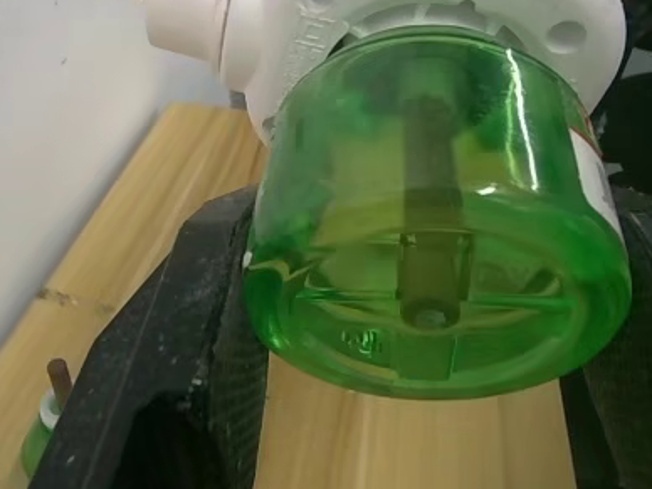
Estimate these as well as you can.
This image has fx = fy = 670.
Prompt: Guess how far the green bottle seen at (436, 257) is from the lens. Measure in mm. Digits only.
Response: 65

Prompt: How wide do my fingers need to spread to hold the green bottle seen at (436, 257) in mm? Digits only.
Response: 37

